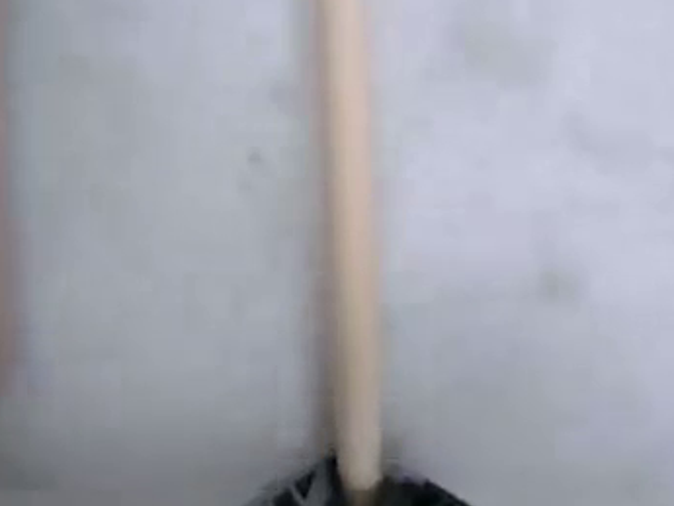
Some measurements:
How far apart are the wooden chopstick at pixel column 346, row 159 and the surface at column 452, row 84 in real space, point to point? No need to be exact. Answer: Approximately 14 mm.
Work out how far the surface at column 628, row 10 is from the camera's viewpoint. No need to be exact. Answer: Maybe 96 mm.
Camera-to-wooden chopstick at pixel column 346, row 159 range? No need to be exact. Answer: Depth: 102 mm.
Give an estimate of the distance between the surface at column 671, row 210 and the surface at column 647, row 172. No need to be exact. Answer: About 6 mm, straight-line.
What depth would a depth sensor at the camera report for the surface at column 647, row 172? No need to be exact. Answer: The camera is 102 mm from the surface at column 647, row 172.
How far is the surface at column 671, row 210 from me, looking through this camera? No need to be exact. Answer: About 104 mm from the camera.
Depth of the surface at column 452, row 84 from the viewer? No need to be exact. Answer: Looks like 99 mm.
